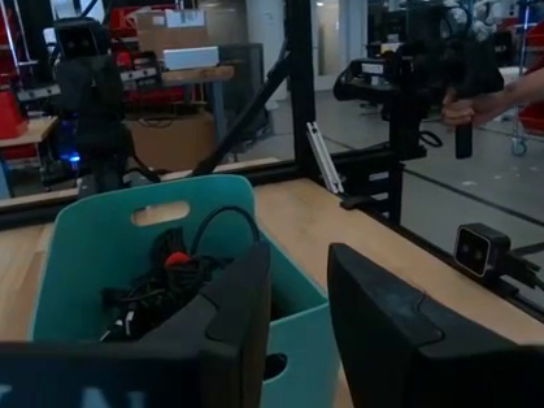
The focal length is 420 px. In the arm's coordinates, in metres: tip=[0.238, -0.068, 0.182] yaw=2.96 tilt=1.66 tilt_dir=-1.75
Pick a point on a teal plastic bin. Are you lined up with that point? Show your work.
Teal plastic bin: at (99, 248)
Going straight down, the gripper lands: below the image
Gap right in the image ≈ -0.192 m
Gap up in the image ≈ 0.292 m
Image right, in the arm's axes = (cos(yaw), sin(yaw)) = (cos(2.96), sin(2.96)) = (-0.984, 0.181)
Image up, in the arm's axes = (-sin(yaw), cos(yaw)) = (-0.181, -0.984)
Move = gap right × image right + gap up × image up = -0.192 × (-0.984, 0.181) + 0.292 × (-0.181, -0.984) = (0.136, -0.322) m
Goal = tip + move = (0.238, -0.068) + (0.136, -0.322) = (0.374, -0.390) m
Length of the move = √(0.136² + (-0.322)²) = 0.350 m
Lined up (within 0.02 m)? 0.350 ≥ 0.02, so no
